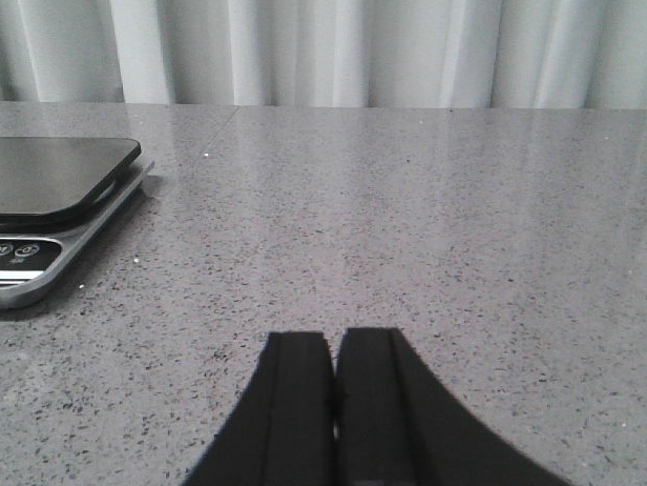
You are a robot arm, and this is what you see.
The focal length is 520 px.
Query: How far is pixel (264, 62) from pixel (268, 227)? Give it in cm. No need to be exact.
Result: Roughly 38 cm in a straight line.
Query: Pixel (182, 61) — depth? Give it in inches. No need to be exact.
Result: 27 in.
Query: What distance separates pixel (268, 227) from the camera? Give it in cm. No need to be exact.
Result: I'd say 36 cm.
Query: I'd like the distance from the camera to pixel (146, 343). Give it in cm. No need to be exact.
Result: The depth is 25 cm.
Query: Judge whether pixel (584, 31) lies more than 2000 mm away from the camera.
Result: No
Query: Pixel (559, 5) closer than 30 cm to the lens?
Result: No
